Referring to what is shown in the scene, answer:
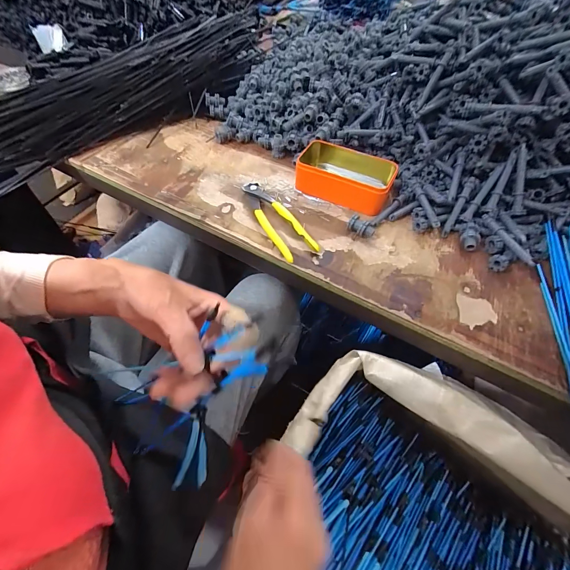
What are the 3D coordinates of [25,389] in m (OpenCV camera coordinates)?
(-0.191, 0.077, 0.216)

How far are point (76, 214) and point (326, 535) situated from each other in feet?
5.740

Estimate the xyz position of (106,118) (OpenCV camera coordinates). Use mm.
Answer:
(-321, -299, 527)

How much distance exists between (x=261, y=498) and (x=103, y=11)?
106.2 centimetres

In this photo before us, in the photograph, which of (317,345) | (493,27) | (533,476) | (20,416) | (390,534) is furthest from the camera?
(317,345)

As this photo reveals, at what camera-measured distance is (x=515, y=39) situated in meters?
0.406

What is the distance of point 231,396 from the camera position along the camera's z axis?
0.404 m

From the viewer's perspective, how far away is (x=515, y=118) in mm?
388

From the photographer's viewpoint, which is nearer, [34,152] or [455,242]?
[455,242]

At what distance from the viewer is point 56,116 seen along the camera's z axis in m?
0.516

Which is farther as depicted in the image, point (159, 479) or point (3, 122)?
point (3, 122)

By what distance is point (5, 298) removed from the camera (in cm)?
29.6

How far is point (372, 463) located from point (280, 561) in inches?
9.32

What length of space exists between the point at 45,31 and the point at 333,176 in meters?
0.825

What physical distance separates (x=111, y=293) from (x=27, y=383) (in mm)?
91

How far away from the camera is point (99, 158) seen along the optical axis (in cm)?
51.5

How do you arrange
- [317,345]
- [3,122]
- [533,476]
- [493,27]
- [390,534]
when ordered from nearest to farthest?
1. [533,476]
2. [390,534]
3. [493,27]
4. [3,122]
5. [317,345]

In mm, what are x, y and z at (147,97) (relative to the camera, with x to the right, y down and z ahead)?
(-251, -343, 537)

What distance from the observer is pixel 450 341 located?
0.340 metres

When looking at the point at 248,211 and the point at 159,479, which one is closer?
the point at 159,479

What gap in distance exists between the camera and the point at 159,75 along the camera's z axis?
554mm

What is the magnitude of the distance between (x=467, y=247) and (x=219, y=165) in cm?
40.9

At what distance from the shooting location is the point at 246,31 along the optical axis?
2.078ft
